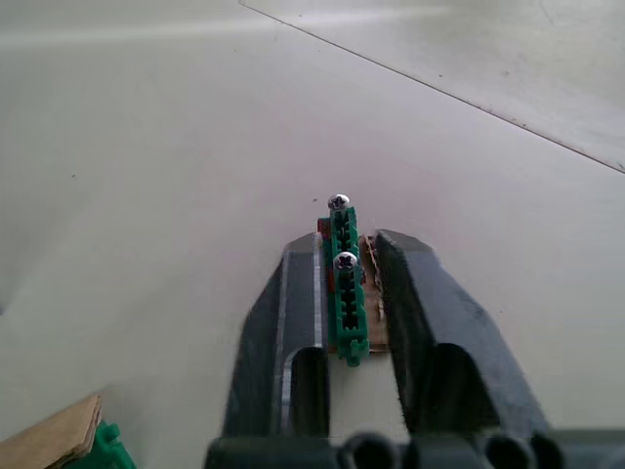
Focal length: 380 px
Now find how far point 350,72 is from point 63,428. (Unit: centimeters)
20.3 cm.

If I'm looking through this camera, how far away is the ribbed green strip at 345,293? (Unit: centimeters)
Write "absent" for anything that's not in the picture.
11.8 cm.

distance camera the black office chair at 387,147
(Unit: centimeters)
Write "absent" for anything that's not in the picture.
absent

